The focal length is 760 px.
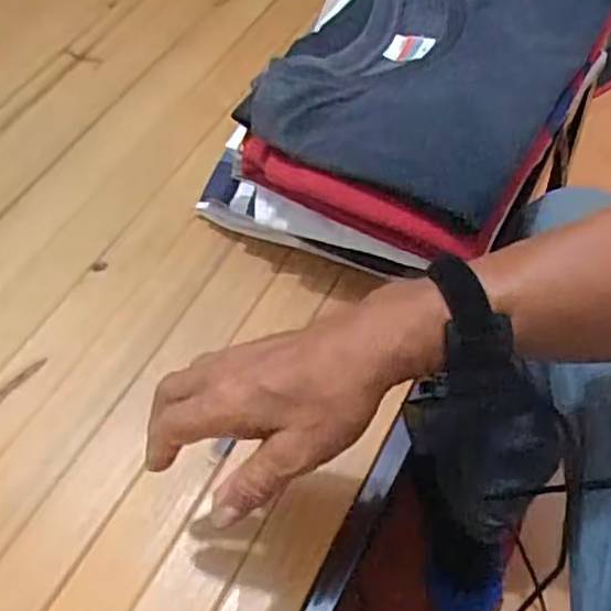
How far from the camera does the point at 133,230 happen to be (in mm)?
737

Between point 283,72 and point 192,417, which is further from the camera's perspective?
point 283,72

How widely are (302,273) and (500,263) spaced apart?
30.5 centimetres

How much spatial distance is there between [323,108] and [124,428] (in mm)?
294

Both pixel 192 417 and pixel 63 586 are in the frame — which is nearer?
pixel 192 417

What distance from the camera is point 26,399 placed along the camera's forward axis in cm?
64.0

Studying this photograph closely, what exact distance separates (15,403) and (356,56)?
399 millimetres

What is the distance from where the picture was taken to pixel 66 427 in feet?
2.037

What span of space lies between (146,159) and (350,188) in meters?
0.317

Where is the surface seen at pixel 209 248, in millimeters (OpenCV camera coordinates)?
(-85, -53, 712)

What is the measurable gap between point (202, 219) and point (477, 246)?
0.287 m

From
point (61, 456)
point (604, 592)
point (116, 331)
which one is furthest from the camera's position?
point (116, 331)

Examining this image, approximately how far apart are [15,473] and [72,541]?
3.06 inches

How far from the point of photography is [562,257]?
0.387 m

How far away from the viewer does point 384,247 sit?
608 mm

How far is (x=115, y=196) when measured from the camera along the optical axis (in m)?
0.783

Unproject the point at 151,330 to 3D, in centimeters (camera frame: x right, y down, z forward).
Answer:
(-12.9, 2.1, 67.2)

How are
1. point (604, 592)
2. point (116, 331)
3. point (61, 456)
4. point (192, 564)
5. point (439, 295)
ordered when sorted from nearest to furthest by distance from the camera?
1. point (439, 295)
2. point (604, 592)
3. point (192, 564)
4. point (61, 456)
5. point (116, 331)

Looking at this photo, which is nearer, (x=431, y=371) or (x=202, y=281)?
(x=431, y=371)

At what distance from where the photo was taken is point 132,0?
119.2 centimetres

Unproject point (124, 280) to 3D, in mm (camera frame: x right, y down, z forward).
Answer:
(-158, -23, 704)

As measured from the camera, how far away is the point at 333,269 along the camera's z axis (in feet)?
2.232

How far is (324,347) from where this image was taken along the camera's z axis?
1.335ft
